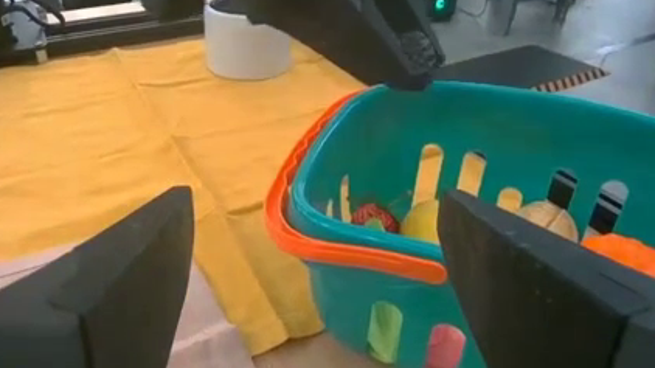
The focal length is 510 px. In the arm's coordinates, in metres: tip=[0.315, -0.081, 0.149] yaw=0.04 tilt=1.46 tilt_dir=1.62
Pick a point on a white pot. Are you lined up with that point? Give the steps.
White pot: pixel (244, 41)
Where the gripper would land, going straight down: below the picture
Offset right in the picture ≈ -0.046 m
Offset up in the picture ≈ 0.430 m
Picture right, in the arm's axes = (cos(yaw), sin(yaw)) = (cos(0.04), sin(0.04)) = (0.999, 0.040)
Picture up, in the arm's axes = (-sin(yaw), cos(yaw)) = (-0.040, 0.999)
Move = offset right × picture right + offset up × picture up = -0.046 × (0.999, 0.040) + 0.430 × (-0.040, 0.999) = (-0.063, 0.428) m
Target = tip + move = (0.315, -0.081) + (-0.063, 0.428) = (0.252, 0.347) m
Distance to move = √((-0.063)² + 0.428²) = 0.433 m
Lined up (within 0.02 m)? 0.433 ≥ 0.02, so no
